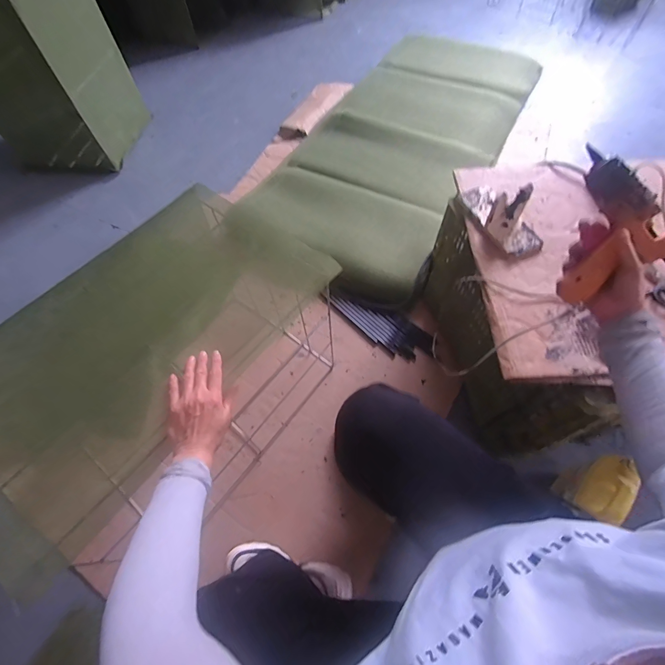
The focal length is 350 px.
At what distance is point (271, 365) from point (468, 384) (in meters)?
0.519

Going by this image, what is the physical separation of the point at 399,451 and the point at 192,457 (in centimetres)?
27.6

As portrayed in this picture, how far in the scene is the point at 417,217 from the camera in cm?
115.5

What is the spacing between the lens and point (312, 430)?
35.28 inches

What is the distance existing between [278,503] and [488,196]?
85.0 centimetres

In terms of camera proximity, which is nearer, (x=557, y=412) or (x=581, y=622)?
(x=581, y=622)

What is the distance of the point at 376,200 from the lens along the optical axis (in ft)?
3.949

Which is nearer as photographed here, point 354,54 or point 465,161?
point 465,161

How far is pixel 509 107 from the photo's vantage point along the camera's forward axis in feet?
5.001

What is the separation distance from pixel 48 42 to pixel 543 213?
5.080 feet

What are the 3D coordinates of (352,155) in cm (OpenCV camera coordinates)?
(7.7, -67.4, 134.0)

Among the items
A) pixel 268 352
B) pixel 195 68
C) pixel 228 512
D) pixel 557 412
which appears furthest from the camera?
pixel 195 68

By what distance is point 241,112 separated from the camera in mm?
1601

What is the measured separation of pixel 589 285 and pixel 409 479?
0.375 m

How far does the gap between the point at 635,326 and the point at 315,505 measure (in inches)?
27.15

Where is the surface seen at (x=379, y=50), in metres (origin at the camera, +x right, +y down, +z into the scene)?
(0.241, -1.441, 1.806)

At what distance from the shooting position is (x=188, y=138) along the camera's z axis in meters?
1.482

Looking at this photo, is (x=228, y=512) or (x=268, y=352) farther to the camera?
(x=268, y=352)

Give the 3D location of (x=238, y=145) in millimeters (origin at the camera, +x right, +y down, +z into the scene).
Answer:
(-390, -771, 1459)

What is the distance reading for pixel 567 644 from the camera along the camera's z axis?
0.741 ft

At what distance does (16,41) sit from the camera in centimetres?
108.7

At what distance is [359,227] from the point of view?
3.799 ft

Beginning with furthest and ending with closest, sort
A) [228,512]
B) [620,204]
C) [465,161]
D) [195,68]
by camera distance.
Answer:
1. [195,68]
2. [465,161]
3. [228,512]
4. [620,204]
